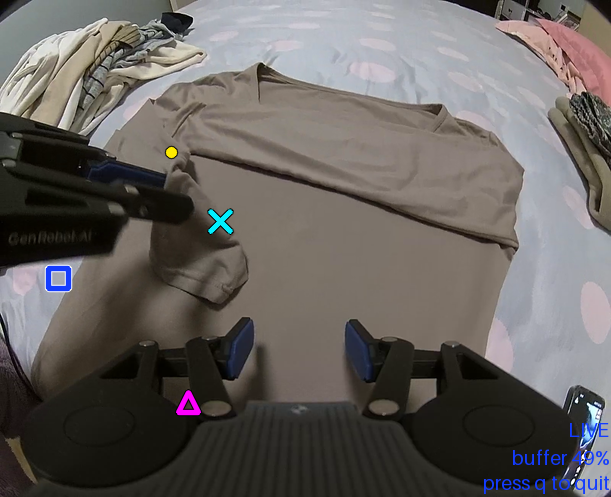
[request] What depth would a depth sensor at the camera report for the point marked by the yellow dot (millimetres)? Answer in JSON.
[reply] {"estimate_mm": 265}
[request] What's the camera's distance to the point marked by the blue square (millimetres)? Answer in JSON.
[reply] {"estimate_mm": 232}
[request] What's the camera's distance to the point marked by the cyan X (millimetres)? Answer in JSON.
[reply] {"estimate_mm": 202}
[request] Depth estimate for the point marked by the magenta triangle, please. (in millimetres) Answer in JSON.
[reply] {"estimate_mm": 164}
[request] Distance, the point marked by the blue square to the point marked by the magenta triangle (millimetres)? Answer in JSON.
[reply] {"estimate_mm": 217}
